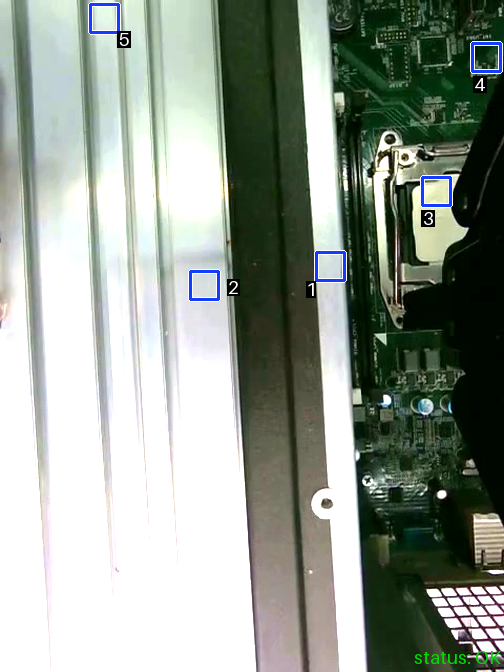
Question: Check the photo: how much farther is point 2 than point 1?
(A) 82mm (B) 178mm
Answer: (B)

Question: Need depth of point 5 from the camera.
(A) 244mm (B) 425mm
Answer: (A)

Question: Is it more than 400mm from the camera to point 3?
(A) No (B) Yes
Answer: (A)

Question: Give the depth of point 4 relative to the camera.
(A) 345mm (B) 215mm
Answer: (B)

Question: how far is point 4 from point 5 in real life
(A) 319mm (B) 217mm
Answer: (B)

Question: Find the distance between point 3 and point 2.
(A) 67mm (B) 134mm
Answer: (B)

